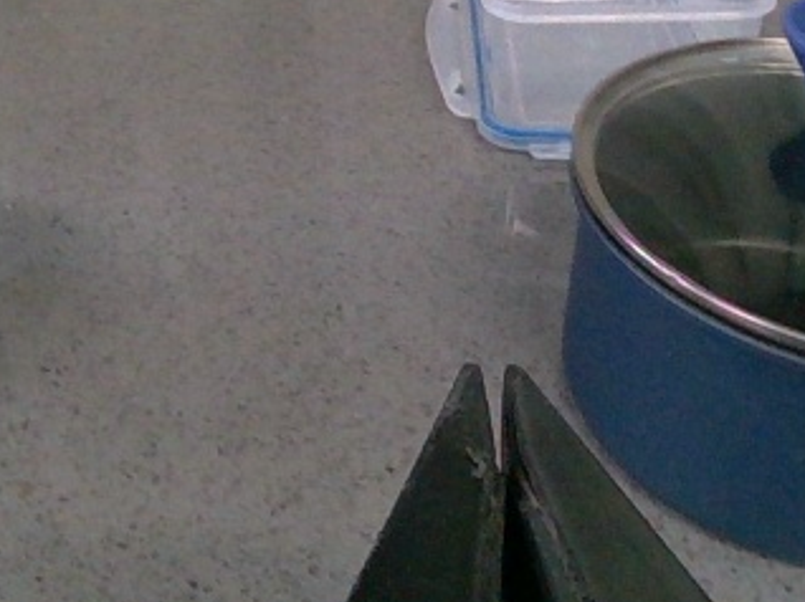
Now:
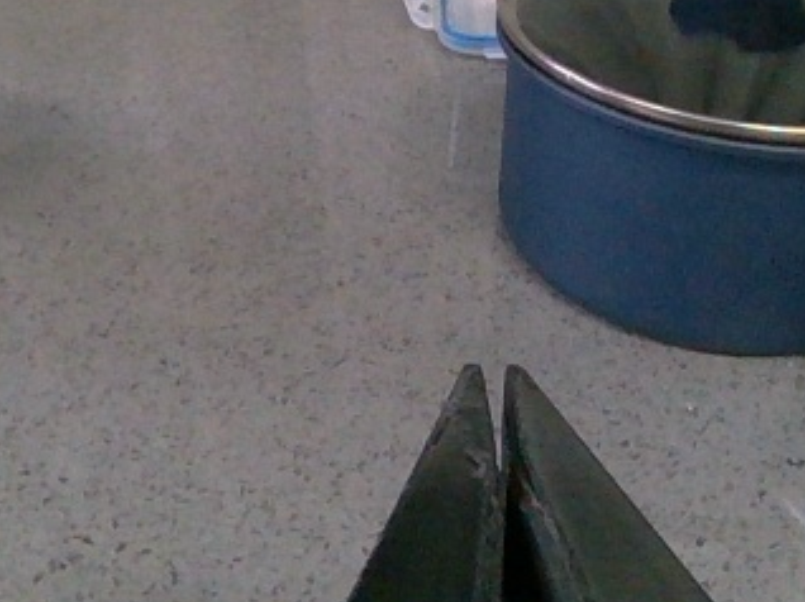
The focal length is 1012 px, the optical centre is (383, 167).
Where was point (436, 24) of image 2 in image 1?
[475, 111]
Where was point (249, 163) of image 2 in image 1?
[276, 295]
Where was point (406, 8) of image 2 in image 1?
[439, 88]
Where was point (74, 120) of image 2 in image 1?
[79, 234]
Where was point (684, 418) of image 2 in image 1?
out of view
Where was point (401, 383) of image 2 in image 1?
out of view
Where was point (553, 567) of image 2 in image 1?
on the gripper
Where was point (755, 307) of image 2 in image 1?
out of view
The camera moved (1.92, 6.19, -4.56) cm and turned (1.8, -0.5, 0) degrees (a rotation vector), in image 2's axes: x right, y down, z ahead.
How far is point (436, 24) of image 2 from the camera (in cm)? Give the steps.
In image 1: (475, 111)
Lens distortion: small
With the camera's turn undone = (475, 111) rotated by (-1.8, 0.5, 0) degrees = (484, 143)
Parallax in y = 143 − 24 = 119 px
Pixels from centre = 143 − 167 = -24 px
Depth = (focal length × move down − pixels from centre × move ahead) ÷ parallax = (1012 × 6.19 − (-24) × (-4.56)) ÷ 119 = (6264.28 − 109.44) ÷ 119 = 6154.84 ÷ 119 = 51.7 cm
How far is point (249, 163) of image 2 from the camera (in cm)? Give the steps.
In image 1: (276, 295)
Lens distortion: small
With the camera's turn undone = (276, 295) rotated by (-1.8, 0.5, 0) degrees = (284, 327)
Parallax in y = 327 − 163 = 164 px
Pixels from centre = 327 − 167 = 160 px
Depth = (focal length × move down − pixels from centre × move ahead) ÷ parallax = (1012 × 6.19 − 160 × (-4.56)) ÷ 164 = (6264.28 − (-729.6)) ÷ 164 = 6993.88 ÷ 164 = 42.6 cm
